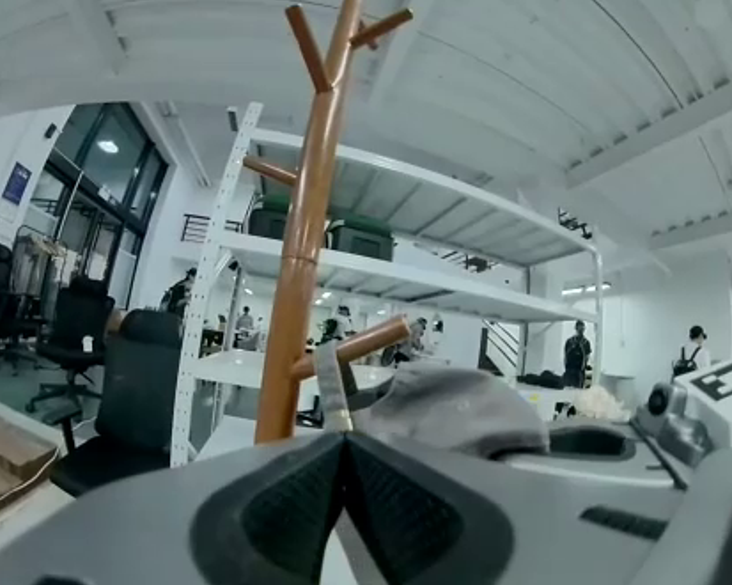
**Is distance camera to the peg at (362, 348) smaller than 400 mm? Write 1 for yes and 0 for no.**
1

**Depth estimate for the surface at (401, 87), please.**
~152 cm.

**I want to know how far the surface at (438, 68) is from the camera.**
~138 cm.

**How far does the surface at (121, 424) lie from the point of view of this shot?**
~90 cm.

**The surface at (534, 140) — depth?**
~183 cm.

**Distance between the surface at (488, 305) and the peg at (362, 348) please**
~124 cm.

